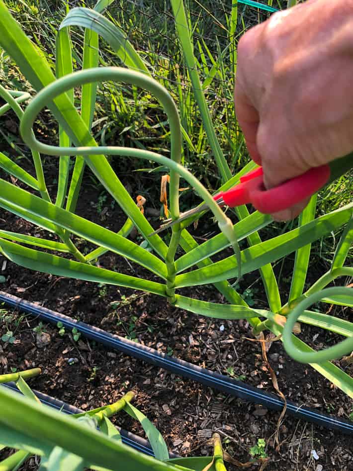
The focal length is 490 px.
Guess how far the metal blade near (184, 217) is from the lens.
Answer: 43.7 cm.
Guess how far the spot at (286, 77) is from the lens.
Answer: 32.7 cm.
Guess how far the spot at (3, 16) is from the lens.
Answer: 39.9 cm.
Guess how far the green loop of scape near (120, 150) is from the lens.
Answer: 37.6 cm.
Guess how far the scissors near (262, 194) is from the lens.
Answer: 36.7 cm.
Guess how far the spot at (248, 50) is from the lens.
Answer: 35.2 cm.
